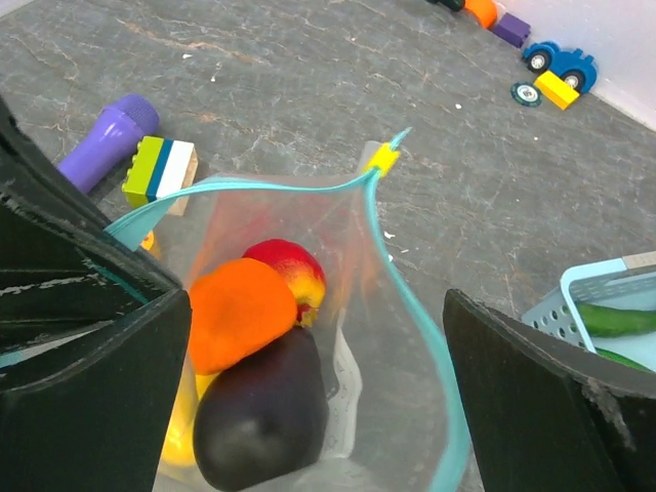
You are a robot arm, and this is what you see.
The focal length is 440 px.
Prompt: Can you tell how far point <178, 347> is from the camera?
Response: Somewhere near 0.134 m.

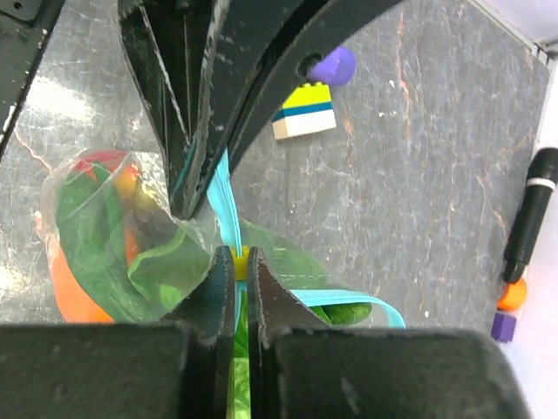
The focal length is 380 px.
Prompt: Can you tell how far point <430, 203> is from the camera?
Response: Somewhere near 0.553 m.

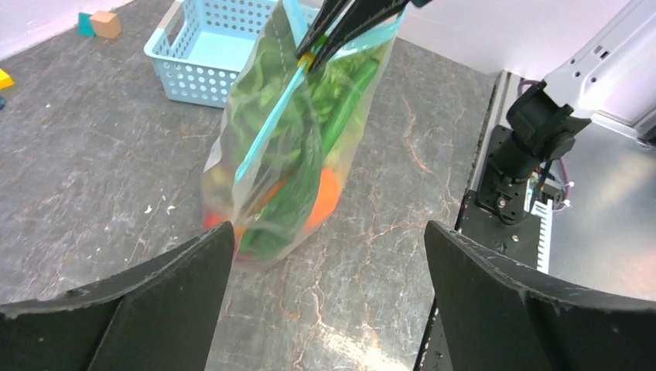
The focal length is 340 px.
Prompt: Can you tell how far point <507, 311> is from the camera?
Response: Somewhere near 0.081 m.

